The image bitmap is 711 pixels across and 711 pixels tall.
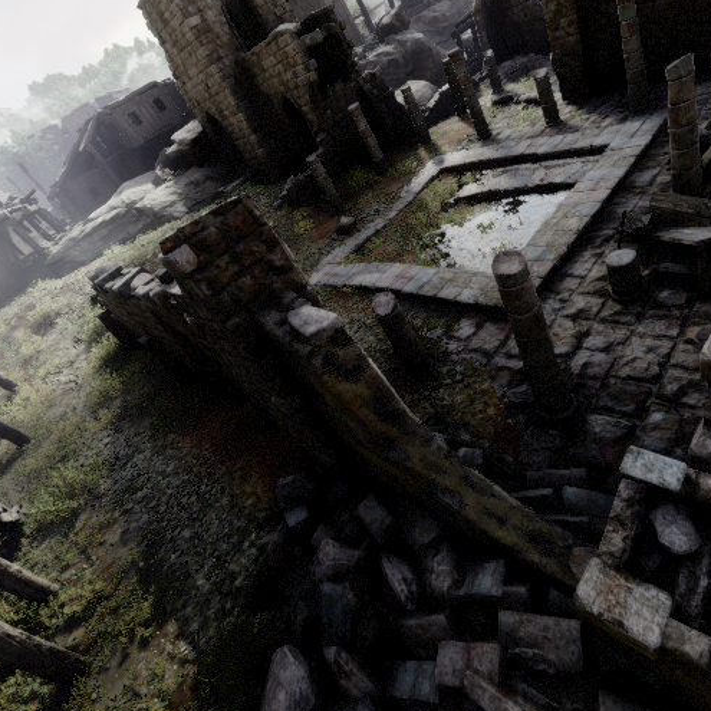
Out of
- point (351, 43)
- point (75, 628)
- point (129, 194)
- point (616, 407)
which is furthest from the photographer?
point (129, 194)

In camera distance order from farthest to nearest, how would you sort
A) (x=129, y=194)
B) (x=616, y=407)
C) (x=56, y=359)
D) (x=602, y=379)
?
(x=129, y=194) > (x=56, y=359) > (x=602, y=379) > (x=616, y=407)

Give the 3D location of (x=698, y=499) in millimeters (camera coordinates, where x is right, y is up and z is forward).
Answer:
(2837, -1178, 3676)

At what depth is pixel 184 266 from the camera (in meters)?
5.51

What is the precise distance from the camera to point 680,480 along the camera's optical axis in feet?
12.3

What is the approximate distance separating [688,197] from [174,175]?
98.6 ft

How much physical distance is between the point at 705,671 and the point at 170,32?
3104cm

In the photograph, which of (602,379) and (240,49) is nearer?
(602,379)

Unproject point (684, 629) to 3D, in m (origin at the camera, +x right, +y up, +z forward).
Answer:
(2.46, -2.04, 3.37)

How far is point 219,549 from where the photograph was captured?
926cm

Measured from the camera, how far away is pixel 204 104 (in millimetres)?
27055

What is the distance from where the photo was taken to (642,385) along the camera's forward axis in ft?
25.7

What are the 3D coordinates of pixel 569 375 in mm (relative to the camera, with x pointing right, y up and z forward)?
(4206, -377, 8777)

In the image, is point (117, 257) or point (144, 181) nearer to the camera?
point (117, 257)

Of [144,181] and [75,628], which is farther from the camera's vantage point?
[144,181]

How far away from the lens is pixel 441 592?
19.6 feet

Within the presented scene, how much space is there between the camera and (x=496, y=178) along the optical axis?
17.8 meters

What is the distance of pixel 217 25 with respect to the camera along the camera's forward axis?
23178 mm

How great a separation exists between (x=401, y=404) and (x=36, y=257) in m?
33.3

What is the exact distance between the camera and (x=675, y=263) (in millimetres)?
9460

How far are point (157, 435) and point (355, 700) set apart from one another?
9494mm

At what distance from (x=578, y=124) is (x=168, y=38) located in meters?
21.7

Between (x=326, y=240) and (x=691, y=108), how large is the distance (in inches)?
522
